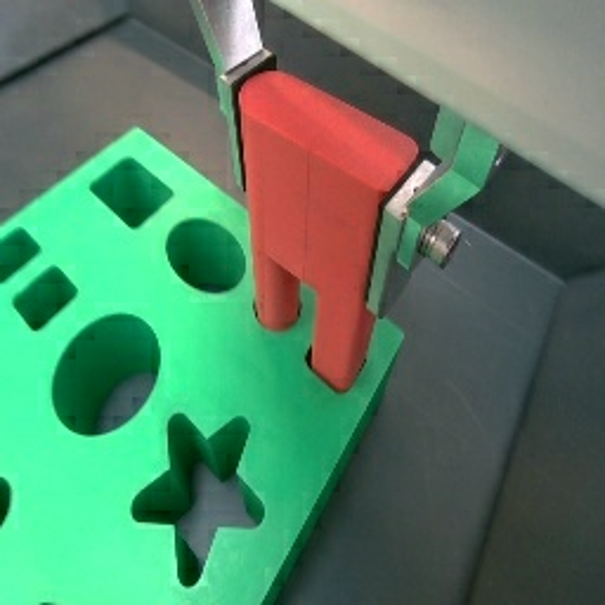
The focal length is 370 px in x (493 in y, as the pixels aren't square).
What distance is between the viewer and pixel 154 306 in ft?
0.70

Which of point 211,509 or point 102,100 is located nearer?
point 211,509

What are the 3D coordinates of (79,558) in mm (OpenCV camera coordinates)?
(-91, 81, 153)

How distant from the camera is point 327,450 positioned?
173 millimetres

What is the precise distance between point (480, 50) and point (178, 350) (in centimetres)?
17.4

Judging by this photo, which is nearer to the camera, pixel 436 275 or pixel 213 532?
pixel 213 532

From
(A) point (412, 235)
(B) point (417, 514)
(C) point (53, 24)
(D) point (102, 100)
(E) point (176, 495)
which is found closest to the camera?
(A) point (412, 235)

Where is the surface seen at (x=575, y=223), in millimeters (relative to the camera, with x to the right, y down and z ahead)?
(204, -43, 266)

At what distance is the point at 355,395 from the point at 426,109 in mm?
202

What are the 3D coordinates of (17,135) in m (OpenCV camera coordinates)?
(-0.276, -0.124, 0.362)

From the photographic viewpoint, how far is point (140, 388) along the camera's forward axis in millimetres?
240

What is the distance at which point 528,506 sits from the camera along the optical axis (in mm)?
197

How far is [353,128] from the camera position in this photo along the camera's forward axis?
0.407 feet

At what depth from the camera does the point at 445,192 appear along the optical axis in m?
0.10

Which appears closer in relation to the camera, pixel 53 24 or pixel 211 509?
pixel 211 509

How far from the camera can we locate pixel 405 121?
1.020 ft

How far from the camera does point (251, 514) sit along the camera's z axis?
188mm

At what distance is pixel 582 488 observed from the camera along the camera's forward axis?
185 mm

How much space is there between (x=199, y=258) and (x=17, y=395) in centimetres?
12.3

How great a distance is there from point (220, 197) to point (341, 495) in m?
0.16

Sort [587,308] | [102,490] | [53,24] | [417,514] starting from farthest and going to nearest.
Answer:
1. [53,24]
2. [587,308]
3. [417,514]
4. [102,490]

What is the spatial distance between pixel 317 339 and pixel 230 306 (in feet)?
0.20

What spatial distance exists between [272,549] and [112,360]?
0.14 m
